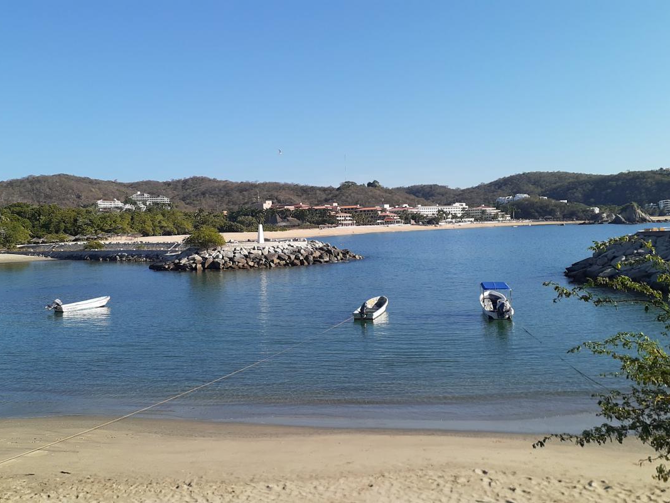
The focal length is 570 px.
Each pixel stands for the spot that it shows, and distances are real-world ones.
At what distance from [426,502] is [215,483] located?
3061 millimetres

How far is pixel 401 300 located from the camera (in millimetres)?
29680

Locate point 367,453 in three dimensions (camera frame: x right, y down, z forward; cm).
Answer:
(53, 339, 955)

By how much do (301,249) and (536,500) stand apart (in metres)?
48.1

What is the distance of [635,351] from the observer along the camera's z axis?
1553 cm

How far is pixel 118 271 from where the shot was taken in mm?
50867

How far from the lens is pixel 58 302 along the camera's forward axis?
28005 millimetres

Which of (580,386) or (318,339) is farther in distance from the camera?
(318,339)

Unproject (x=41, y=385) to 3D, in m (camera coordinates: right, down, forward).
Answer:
(-7.90, 3.61, 14.94)

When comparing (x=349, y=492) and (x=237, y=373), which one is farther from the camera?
(x=237, y=373)

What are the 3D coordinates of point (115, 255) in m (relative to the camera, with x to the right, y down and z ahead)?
(-25.02, 0.48, 63.71)

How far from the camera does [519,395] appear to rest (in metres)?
13.3

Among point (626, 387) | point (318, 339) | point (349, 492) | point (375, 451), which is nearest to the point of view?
point (349, 492)

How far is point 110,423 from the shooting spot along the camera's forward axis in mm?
11647

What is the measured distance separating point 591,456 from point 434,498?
3.28 metres

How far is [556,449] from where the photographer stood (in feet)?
31.8

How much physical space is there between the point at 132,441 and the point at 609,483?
800cm

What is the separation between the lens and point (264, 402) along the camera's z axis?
13.1 metres

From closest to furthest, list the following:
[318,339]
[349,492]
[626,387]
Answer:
[349,492], [626,387], [318,339]

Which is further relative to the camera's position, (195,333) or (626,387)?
(195,333)

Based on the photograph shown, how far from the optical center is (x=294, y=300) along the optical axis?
30.5 m

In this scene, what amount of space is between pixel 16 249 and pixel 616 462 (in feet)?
257

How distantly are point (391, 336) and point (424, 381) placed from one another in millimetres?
6122
